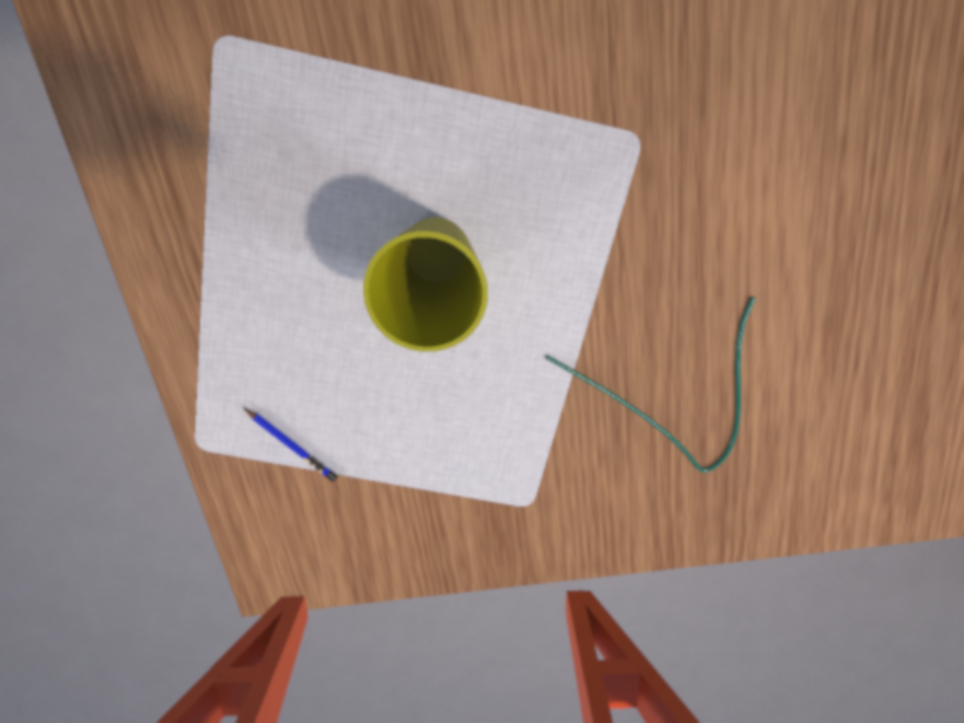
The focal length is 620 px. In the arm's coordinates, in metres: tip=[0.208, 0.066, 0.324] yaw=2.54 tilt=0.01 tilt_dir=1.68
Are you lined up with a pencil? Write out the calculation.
Pencil: pixel (291, 445)
Going straight down, the gripper lands at: (462, 245)
Error right in the image ~ -0.137 m
Error up in the image ~ -0.149 m
Image right, in the arm's axes = (cos(yaw), sin(yaw)) = (cos(2.54), sin(2.54)) = (-0.824, 0.566)
Image up, in the arm's axes = (-sin(yaw), cos(yaw)) = (-0.566, -0.824)
Move = error right * image right + error up * image up = -0.137 * (-0.824, 0.566) + (-0.149) * (-0.566, -0.824) = (0.197, 0.045) m
New position = tip + move = (0.208, 0.066) + (0.197, 0.045) = (0.405, 0.111) m
Length of the move = sqrt(0.197**2 + 0.045**2) = 0.202 m
Lined up (within 0.02 m)? 0.202 >= 0.02, so no
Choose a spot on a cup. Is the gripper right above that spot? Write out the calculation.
Cup: pixel (427, 286)
Going straight down, the gripper lands at: (462, 245)
Error right in the image ~ -0.025 m
Error up in the image ~ -0.025 m
Image right, in the arm's axes = (cos(yaw), sin(yaw)) = (cos(2.54), sin(2.54)) = (-0.824, 0.566)
Image up, in the arm's axes = (-sin(yaw), cos(yaw)) = (-0.566, -0.824)
Move = error right * image right + error up * image up = -0.025 * (-0.824, 0.566) + (-0.025) * (-0.566, -0.824) = (0.035, 0.006) m
New position = tip + move = (0.208, 0.066) + (0.035, 0.006) = (0.243, 0.072) m
Length of the move = sqrt(0.035**2 + 0.006**2) = 0.036 m
Lined up (within 0.02 m)? 0.036 >= 0.02, so no
